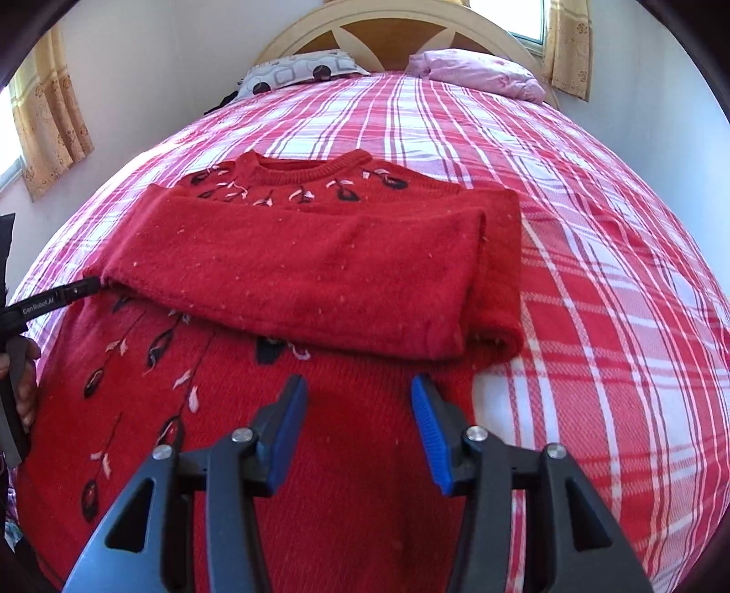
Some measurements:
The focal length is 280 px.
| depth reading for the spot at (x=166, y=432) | 0.11 m |
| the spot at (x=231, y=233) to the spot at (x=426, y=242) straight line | 0.15 m |
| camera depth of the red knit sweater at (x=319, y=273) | 0.15 m |
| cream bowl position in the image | not visible |
